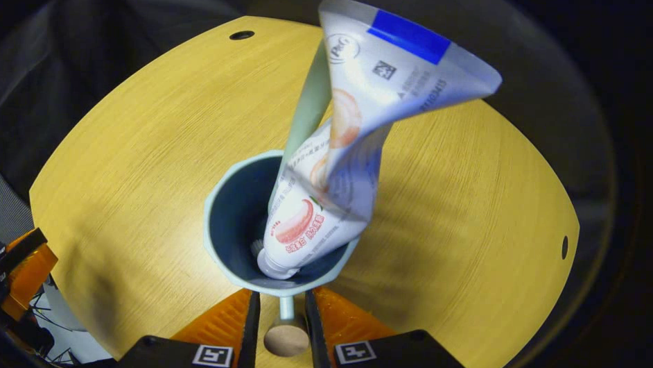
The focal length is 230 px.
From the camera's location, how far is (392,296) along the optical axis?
17.4cm

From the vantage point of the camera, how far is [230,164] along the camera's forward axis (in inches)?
8.48

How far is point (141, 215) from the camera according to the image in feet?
0.583

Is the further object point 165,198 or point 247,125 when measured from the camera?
point 247,125

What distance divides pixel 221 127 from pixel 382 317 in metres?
0.287

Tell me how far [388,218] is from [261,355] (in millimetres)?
187

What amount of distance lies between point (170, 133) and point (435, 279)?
1.177ft

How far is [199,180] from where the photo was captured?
0.204 m

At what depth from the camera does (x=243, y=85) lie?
0.270 m

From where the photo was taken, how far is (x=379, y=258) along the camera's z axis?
188mm

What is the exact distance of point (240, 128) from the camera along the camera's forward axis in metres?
0.237

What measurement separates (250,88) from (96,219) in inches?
11.64

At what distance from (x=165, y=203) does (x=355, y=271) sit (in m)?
0.206

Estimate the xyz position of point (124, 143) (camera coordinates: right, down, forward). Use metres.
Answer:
(-0.279, -0.072, 0.212)

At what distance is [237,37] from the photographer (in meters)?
0.344

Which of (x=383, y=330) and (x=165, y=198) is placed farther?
(x=165, y=198)

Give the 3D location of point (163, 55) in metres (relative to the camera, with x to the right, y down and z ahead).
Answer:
(-0.334, -0.336, 0.311)

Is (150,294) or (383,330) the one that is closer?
(383,330)

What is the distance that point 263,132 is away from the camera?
0.237 metres

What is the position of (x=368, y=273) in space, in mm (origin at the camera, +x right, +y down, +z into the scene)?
(40, 88, 181)

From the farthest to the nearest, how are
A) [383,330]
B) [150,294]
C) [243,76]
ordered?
[243,76] → [150,294] → [383,330]

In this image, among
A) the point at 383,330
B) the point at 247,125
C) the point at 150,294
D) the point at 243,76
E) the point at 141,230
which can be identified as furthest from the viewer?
the point at 243,76

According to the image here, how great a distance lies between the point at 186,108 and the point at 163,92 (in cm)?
8.5
